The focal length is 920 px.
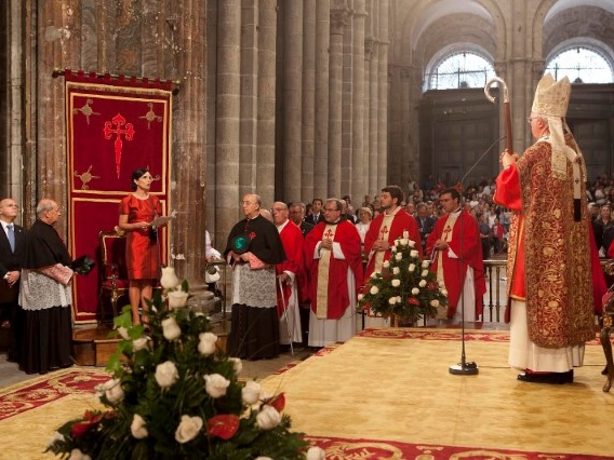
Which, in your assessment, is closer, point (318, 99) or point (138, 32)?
point (138, 32)

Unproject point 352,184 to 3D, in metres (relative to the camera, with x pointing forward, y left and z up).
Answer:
(23.30, -1.16, 1.16)

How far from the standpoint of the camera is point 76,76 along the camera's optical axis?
32.3ft

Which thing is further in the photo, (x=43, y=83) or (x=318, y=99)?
(x=318, y=99)

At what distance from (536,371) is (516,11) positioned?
2668 centimetres

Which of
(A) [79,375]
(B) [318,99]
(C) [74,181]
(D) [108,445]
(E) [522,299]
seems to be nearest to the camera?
(D) [108,445]

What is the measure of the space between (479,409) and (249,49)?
10.1m

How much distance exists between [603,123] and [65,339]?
31.8 metres

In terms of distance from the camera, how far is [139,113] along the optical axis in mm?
10205

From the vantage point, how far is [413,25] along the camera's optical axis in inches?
1319

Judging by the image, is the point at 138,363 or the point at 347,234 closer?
the point at 138,363

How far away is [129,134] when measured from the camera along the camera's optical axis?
10.2m

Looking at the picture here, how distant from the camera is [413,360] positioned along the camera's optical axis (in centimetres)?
769

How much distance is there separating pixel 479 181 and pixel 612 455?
32.1 meters

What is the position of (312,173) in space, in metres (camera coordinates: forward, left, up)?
(19.09, -0.12, 1.18)

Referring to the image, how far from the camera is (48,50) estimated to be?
9964 mm

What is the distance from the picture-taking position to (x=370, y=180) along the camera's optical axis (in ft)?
89.1

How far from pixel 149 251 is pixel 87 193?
1.02 m

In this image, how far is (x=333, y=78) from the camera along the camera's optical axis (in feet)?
69.0

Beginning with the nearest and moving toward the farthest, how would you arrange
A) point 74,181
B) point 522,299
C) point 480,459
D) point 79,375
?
point 480,459 < point 522,299 < point 79,375 < point 74,181

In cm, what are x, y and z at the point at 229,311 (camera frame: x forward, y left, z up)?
(1360, 114, -121)

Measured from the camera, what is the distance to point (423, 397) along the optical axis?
20.1ft

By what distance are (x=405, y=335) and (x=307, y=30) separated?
11.1 meters
